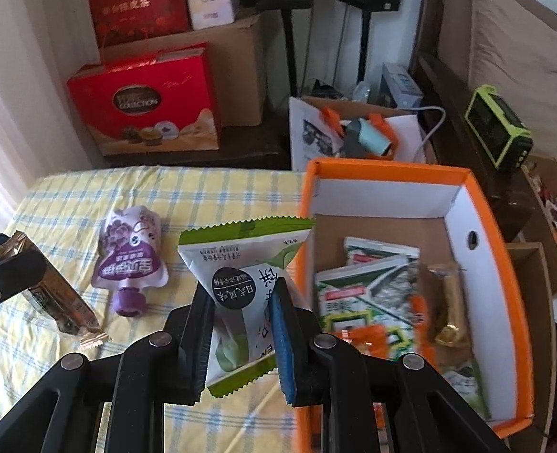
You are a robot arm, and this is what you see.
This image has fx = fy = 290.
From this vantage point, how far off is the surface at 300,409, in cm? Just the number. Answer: 14.5
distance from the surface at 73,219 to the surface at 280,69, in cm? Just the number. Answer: 78.1
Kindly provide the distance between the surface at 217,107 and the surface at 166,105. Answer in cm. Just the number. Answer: 13.3
